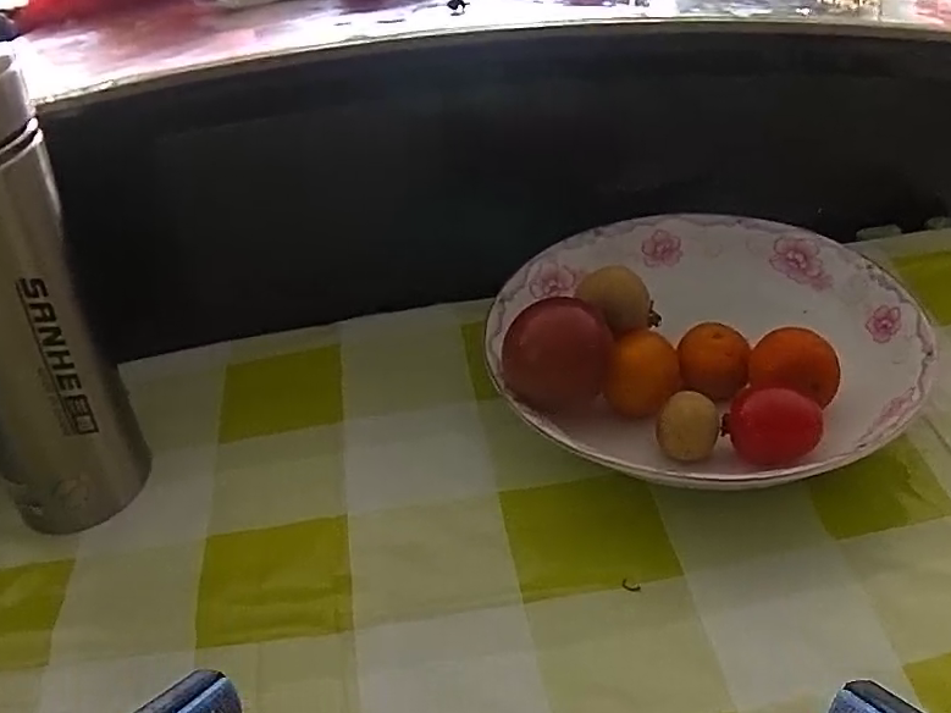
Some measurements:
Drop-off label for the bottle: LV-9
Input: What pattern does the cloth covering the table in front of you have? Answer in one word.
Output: Checkered
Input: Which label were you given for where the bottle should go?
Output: The bottle should go to LV-9.
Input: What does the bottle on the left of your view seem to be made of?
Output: Metal, probably stainless steel
Input: Between the red tomato at <774, 424> and the white flowered plate at <849, 287>, which is nearer the lens? Answer in a sentence.
Output: The nearer to the camera, of the white flowered plate at <849, 287> and the red tomato at <774, 424>, is the red tomato.
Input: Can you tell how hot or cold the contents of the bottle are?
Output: No, I can't tell the temperature of what's in the bottle from a photo.
Input: Would you mind estimating how wide the red tomato at <774, 424> is? Answer in a sentence.
Output: A grasp on the red tomato at <774, 424> requires a jaw opening of about 0.036 m.
